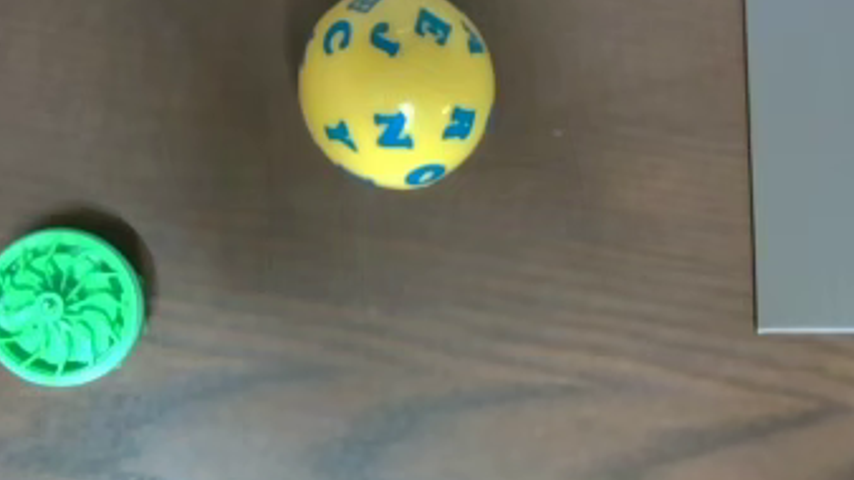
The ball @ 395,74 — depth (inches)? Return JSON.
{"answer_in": 10}

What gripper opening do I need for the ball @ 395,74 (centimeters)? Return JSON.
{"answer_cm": 6}

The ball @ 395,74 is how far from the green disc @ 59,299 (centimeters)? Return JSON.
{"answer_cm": 13}

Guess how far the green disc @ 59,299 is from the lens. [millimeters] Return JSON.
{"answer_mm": 266}

